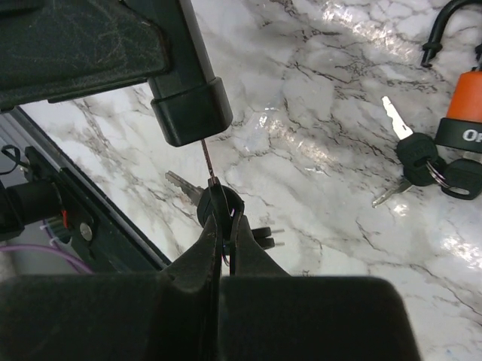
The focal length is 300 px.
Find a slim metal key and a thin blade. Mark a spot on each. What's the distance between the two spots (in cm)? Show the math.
Slim metal key: at (404, 184), depth ≈ 20.5 cm
Thin blade: at (402, 131), depth ≈ 19.6 cm
Gap in the image plane ≈ 3.6 cm
Depth gap = 20.5 - 19.6 = 0.9 cm
Distance = √(gap in the image plane² + depth gap²) = √(3.6² + 0.9²) = 3.7 cm
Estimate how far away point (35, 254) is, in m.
0.612
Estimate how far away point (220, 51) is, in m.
0.257
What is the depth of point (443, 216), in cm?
19.8
